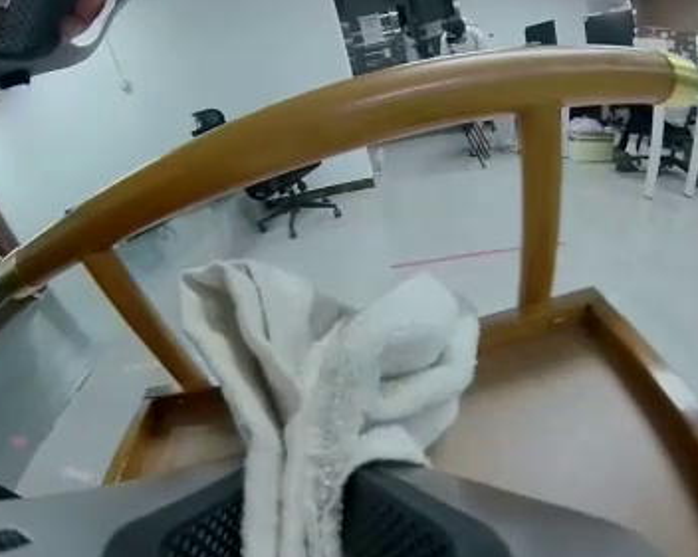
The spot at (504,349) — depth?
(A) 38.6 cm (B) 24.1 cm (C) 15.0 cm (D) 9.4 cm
C
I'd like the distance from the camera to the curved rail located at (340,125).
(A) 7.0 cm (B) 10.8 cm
B
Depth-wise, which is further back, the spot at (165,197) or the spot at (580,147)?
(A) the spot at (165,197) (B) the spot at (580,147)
B
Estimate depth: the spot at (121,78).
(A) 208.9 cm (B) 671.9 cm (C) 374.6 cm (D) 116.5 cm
A
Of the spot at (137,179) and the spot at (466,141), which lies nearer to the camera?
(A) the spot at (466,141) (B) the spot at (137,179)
B
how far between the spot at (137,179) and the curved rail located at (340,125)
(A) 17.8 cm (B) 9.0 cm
B
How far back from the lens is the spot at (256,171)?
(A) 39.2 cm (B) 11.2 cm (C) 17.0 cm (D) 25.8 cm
B
